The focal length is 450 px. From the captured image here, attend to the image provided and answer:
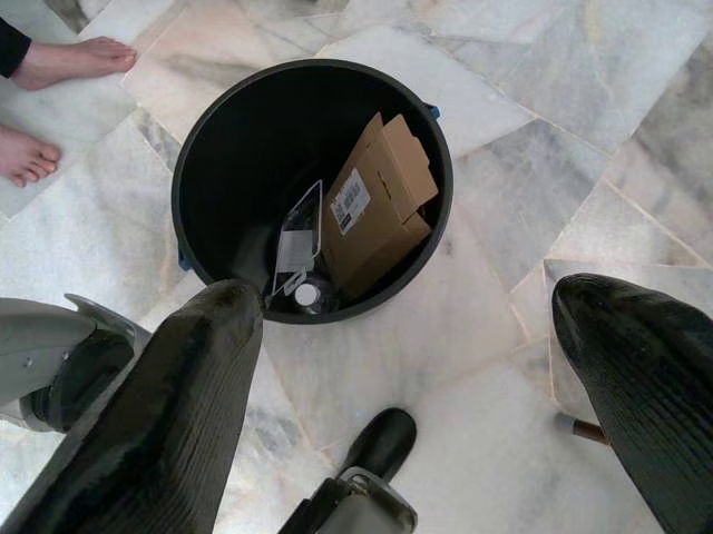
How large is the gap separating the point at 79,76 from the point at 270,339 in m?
0.648

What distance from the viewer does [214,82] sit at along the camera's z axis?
0.864 m

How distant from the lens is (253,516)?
67.0cm

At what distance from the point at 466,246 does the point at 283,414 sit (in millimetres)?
393

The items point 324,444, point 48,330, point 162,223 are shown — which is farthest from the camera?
point 162,223

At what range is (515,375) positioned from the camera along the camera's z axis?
2.240 feet

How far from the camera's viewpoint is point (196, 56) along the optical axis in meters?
0.884

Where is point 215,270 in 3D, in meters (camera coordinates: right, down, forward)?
(-0.157, 0.012, 0.522)

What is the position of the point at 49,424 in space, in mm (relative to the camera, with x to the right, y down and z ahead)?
(-209, 114, 314)

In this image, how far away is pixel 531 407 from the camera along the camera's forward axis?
0.672 metres

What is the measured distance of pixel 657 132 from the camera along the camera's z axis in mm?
756

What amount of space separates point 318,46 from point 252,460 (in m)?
0.736

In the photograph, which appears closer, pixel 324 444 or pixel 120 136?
pixel 324 444

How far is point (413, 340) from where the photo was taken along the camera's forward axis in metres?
0.705

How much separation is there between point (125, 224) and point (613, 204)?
32.92 inches

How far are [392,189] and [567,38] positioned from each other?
55.2 centimetres

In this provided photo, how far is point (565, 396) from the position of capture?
0.671 m

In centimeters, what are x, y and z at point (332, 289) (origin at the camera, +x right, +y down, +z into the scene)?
(-3.0, 4.4, 68.5)

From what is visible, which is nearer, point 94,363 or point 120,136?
point 94,363

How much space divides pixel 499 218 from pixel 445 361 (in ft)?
0.820

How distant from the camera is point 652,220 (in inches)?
28.60

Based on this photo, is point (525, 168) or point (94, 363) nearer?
point (94, 363)

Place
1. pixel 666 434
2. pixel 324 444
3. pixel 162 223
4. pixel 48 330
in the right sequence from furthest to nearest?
pixel 162 223, pixel 324 444, pixel 48 330, pixel 666 434
